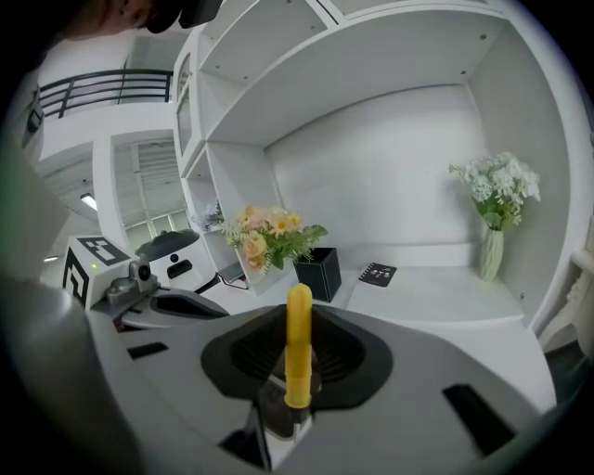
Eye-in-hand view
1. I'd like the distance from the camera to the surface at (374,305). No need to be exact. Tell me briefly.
11 inches.
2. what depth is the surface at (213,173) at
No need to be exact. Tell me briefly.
14 inches.
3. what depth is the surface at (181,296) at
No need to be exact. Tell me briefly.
The surface at (181,296) sits about 5 inches away.
